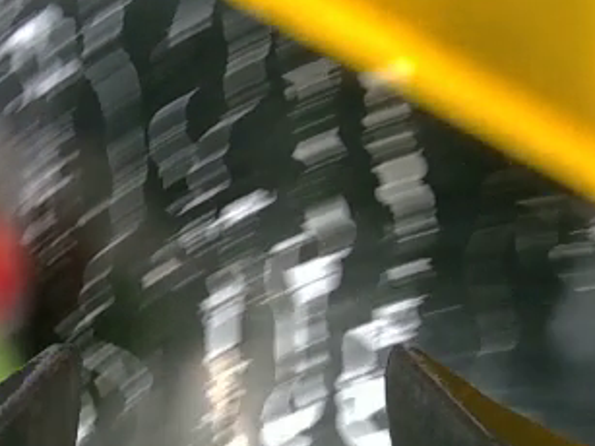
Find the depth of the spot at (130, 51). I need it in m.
About 0.387 metres.
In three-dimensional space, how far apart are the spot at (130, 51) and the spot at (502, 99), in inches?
Looks like 7.6 inches.
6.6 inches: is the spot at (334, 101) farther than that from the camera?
yep
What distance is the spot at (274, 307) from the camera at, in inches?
The depth is 14.6 inches.
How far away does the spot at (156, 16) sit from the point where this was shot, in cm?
Somewhere near 38.3 centimetres.
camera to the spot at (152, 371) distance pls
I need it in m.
Its depth is about 0.388 metres.
